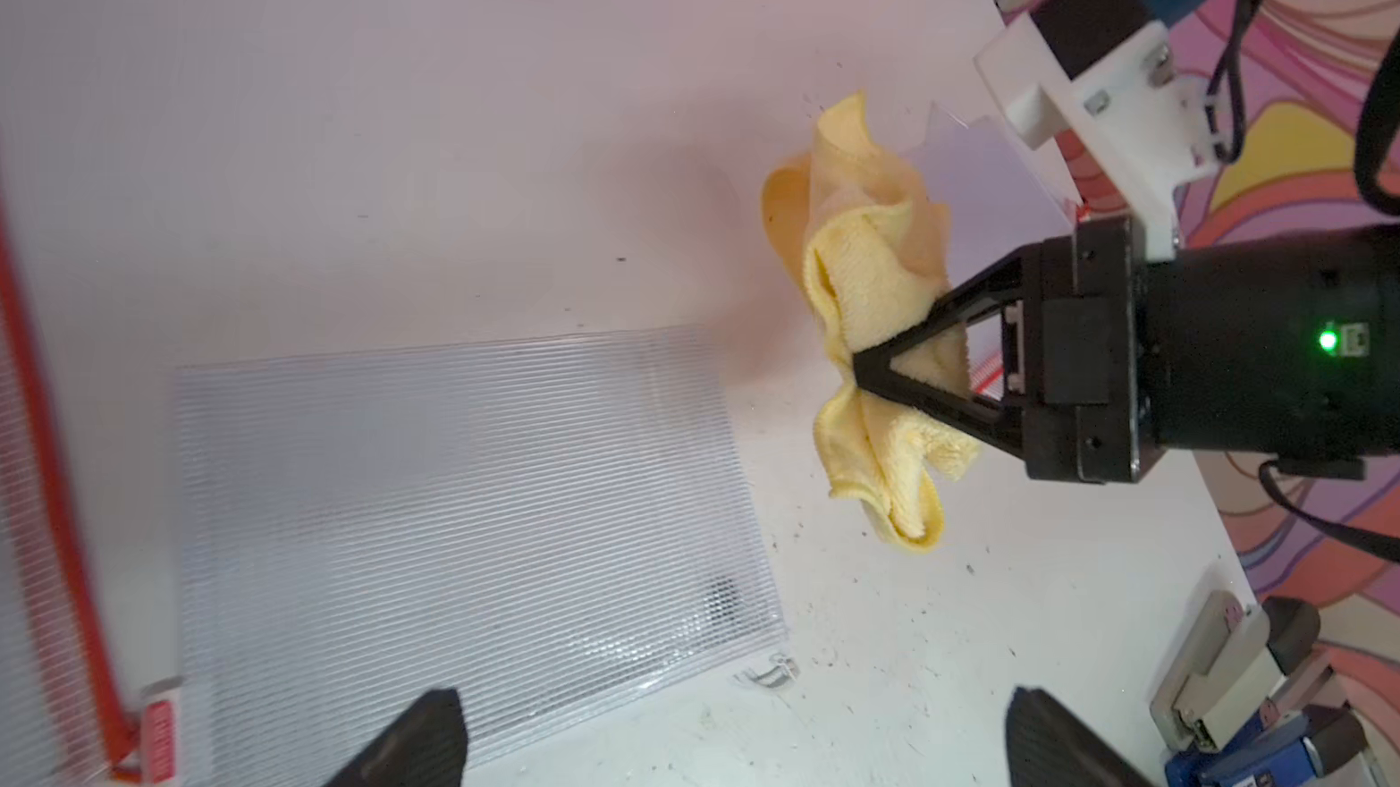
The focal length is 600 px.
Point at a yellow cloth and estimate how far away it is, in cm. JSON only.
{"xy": [870, 266], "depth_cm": 21.2}
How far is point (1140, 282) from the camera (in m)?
0.17
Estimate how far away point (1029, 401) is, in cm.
17.7
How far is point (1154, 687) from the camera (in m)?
0.43
